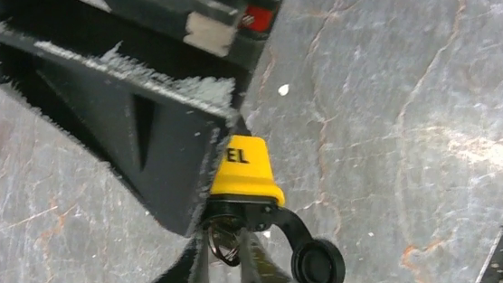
- Looking at this image, which object is farther from the gripper's fingertips: the key at [226, 243] or the padlock at [246, 167]?
= padlock
- If the fingertips moved straight toward the round dust cap at [318, 267] and could travel 6.7 centimetres, would they fall short of it?
= no
